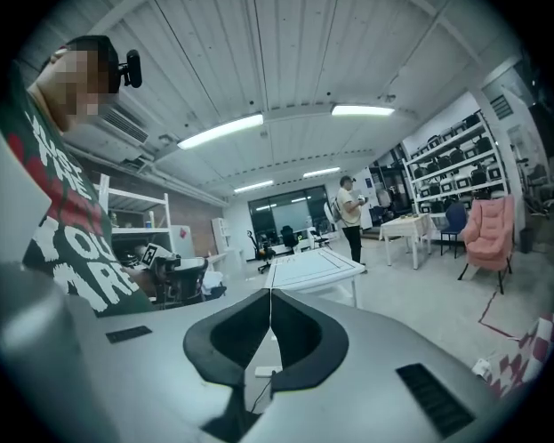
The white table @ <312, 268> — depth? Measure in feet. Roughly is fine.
The white table @ <312, 268> sits about 3 ft away.
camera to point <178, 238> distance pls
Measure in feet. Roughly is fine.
I'd estimate 6 ft.
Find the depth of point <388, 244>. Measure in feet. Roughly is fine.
The depth is 7 ft.
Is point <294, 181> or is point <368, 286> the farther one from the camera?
Point <294, 181> lies farther out.
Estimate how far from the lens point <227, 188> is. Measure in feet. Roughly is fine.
Somewhere near 14 ft.
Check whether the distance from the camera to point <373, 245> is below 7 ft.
no
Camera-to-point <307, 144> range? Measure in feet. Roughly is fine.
Somewhere near 10 ft.
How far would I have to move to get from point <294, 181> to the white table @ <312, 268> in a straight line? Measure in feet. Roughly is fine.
15 ft or so.
